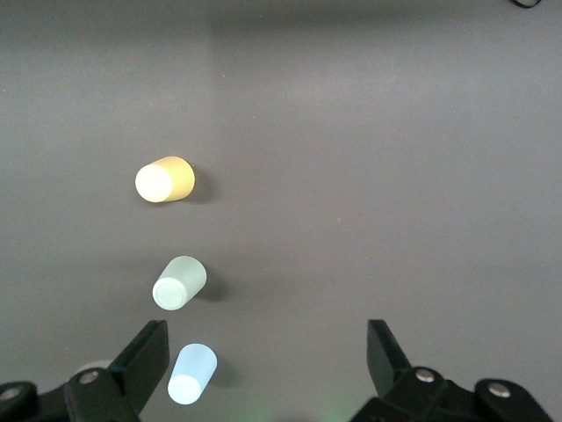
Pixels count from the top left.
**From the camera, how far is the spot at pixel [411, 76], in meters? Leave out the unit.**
0.544

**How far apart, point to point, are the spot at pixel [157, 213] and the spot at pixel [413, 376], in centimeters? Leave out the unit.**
56.4

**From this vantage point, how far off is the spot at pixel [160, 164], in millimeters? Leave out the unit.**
517

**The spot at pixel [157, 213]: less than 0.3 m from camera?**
Nope.

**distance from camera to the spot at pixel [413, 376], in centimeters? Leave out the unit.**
10.6

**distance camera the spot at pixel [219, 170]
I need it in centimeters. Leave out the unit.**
58.3

